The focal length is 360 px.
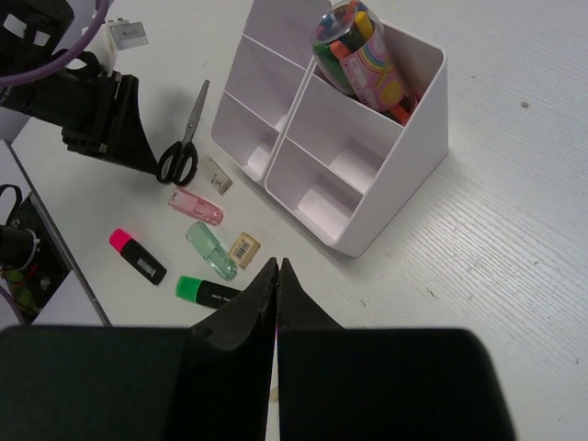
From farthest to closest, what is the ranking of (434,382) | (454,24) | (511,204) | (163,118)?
(163,118) → (454,24) → (511,204) → (434,382)

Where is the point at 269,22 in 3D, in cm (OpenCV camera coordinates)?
(-2.4, -19.3, 33.9)

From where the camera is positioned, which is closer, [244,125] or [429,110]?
[429,110]

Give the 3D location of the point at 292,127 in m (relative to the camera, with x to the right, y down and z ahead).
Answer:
(-0.002, -0.085, 0.310)

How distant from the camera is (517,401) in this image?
0.890 feet

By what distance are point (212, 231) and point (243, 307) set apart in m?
0.353

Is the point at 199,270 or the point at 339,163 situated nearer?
the point at 339,163

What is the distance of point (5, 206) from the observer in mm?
645

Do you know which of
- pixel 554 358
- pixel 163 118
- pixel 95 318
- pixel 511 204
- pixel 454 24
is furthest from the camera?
pixel 163 118

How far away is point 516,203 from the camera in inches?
11.97

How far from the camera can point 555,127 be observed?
306mm

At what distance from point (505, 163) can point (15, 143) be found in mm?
835

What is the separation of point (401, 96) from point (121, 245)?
1.277 feet

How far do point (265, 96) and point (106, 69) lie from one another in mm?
173

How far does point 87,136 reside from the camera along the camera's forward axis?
0.383 m

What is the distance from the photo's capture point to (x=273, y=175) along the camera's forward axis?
333 millimetres

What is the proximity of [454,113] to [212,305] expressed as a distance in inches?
12.46

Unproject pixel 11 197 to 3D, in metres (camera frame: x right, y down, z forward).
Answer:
(-0.513, -0.051, 0.644)

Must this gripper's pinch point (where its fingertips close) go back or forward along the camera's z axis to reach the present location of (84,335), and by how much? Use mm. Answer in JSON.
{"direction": "back", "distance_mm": 116}

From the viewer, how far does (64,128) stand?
38.0cm

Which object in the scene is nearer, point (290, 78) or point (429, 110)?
point (429, 110)

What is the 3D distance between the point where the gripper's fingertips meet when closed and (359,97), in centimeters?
17.0

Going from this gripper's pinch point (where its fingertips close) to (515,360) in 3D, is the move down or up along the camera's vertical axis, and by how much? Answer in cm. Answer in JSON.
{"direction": "down", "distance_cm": 8.9}

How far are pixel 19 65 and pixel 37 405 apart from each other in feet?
1.254

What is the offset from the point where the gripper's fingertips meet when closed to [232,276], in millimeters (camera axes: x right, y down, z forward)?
(-63, 40, 255)

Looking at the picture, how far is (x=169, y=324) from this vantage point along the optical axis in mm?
427

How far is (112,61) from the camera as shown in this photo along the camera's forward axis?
0.380 meters
